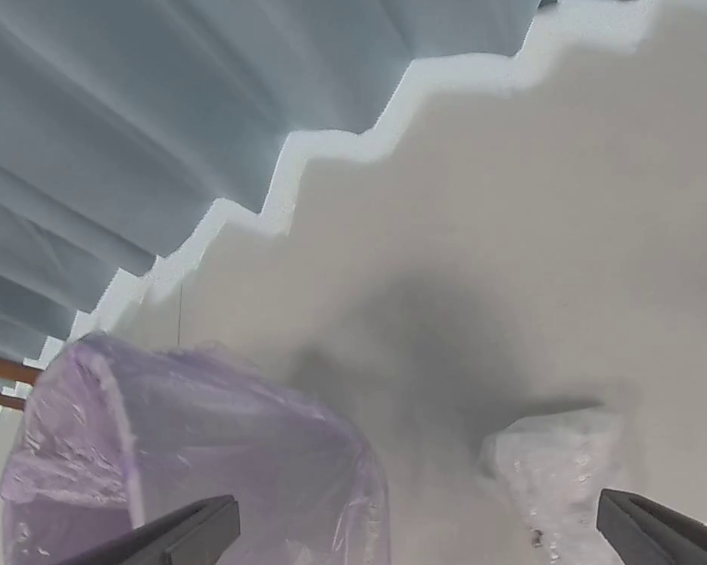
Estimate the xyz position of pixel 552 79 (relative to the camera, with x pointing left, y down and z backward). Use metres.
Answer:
(-0.233, -0.252, -0.407)

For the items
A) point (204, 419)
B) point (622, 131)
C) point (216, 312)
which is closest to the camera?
point (204, 419)

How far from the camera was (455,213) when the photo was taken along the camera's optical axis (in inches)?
15.87

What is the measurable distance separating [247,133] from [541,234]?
0.400m

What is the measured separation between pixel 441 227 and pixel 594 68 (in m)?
0.279

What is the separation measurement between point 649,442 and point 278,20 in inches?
20.15

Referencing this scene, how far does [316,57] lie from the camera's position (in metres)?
0.410

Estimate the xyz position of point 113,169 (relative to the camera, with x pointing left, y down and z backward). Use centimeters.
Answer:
(33.6, -15.8, -50.5)

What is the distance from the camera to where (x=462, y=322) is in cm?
35.0

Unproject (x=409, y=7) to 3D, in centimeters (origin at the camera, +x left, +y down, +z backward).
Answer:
(-5.7, -33.7, -42.3)

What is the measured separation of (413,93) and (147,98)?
33.8 cm

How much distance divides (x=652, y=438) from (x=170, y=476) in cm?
31.2

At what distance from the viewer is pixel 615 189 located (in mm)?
316

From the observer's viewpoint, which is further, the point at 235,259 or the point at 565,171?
the point at 235,259

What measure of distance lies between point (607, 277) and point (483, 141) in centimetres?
21.7

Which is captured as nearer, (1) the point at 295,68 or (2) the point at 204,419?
(2) the point at 204,419

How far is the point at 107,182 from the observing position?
508 mm

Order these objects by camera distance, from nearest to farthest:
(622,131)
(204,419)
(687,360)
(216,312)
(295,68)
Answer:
1. (204,419)
2. (687,360)
3. (622,131)
4. (295,68)
5. (216,312)

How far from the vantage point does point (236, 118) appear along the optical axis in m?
0.503

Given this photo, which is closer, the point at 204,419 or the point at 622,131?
the point at 204,419

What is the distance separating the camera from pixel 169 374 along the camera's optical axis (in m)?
0.200

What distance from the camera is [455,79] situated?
1.610 feet

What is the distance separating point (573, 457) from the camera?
0.684ft
